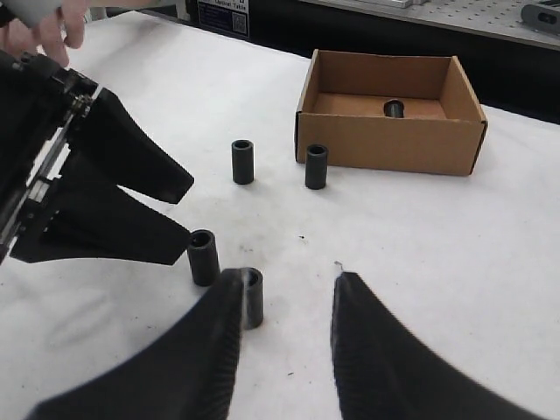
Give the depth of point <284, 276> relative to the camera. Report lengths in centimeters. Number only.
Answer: 26.6
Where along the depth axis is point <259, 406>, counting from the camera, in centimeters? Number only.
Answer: 20.2
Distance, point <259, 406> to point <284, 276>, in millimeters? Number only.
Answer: 81
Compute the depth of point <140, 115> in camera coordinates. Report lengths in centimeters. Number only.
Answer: 43.3
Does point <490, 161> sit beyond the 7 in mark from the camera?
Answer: yes
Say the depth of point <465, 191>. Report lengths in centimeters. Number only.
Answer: 34.0
